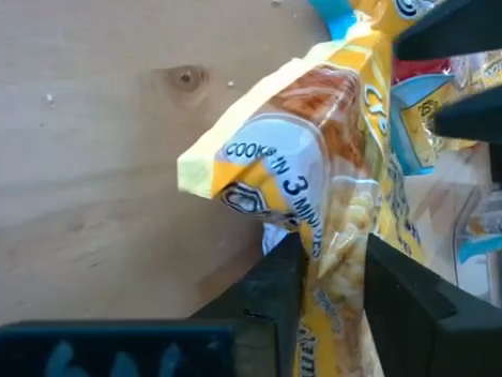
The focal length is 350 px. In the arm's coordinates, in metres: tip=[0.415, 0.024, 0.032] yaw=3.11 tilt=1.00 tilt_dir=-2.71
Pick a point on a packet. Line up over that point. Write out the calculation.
Packet: pixel (292, 161)
Where the gripper would land: (253, 240)
Offset right in the image ≈ -0.038 m, ignoring height (the point only appears right of the landing spot because of the viewpoint)
Offset up in the image ≈ 0.023 m
Image right, in the arm's axes = (cos(yaw), sin(yaw)) = (cos(3.11), sin(3.11)) = (-1.000, 0.032)
Image up, in the arm's axes = (-sin(yaw), cos(yaw)) = (-0.032, -1.000)
Move = offset right × image right + offset up × image up = -0.038 × (-1.000, 0.032) + 0.023 × (-0.032, -1.000) = (0.037, -0.024) m
Goal = tip + move = (0.415, 0.024) + (0.037, -0.024) = (0.452, 0.000) m
Distance to move = √(0.037² + (-0.024)²) = 0.044 m
Already lined up (within 0.02 m)? 0.044 ≥ 0.02, so no
